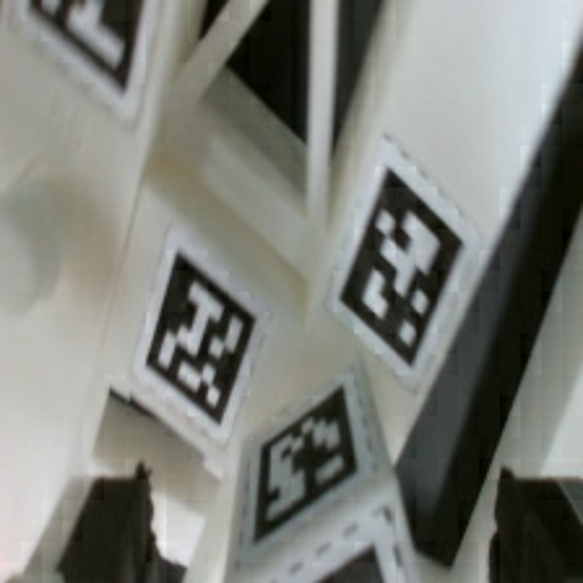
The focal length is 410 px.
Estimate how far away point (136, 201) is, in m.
0.09
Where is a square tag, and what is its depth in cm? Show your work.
Pixel: (204, 331)
Edge pixels: (147, 319), (255, 355)
Apparent size = √((255 − 147)² + (355 − 319)²) = 114 px
Actual size ≈ 2.6 cm
Depth = focal length × actual size ÷ apparent size = 410 × 2.6 ÷ 114 = 9.4 cm
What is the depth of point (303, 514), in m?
0.07
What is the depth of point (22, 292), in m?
0.08
